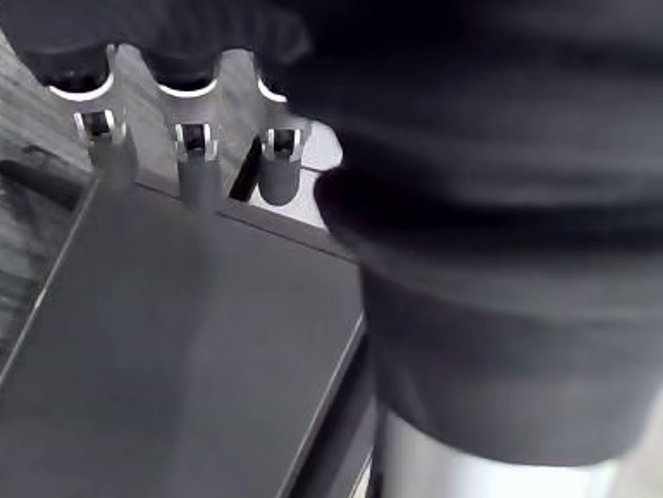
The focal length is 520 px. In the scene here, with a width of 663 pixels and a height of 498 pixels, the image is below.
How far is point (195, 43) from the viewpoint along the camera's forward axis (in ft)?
0.261

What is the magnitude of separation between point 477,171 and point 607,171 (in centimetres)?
1.1

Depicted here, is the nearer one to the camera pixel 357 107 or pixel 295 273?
pixel 357 107

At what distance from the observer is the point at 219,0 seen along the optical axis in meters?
0.070

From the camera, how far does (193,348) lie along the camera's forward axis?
1.218 feet

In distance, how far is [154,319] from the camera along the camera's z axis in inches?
15.53

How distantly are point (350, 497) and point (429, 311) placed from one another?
0.271 metres

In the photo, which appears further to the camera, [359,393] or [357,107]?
[359,393]

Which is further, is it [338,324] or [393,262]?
[338,324]

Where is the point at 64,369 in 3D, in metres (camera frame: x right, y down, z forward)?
(-0.230, 0.105, 0.421)

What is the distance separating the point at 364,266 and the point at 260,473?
0.292m

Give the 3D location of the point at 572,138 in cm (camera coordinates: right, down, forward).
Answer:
(2.1, -0.9, 4.9)

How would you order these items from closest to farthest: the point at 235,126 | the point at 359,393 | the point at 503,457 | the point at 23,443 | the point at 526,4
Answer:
the point at 526,4 < the point at 503,457 < the point at 359,393 < the point at 23,443 < the point at 235,126

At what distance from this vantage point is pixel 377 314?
7.3 centimetres

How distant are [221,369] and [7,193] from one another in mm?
467

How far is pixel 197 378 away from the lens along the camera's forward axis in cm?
36.2

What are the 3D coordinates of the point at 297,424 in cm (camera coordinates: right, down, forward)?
(-2.2, 11.1, 32.3)

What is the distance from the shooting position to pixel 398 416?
0.074 m

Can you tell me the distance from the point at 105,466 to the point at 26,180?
1.249 feet

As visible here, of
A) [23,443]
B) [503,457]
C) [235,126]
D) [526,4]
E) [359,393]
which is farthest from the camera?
[235,126]

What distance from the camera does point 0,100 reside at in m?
0.596

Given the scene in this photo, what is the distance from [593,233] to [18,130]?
0.719 m

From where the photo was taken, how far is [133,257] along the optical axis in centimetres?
42.4
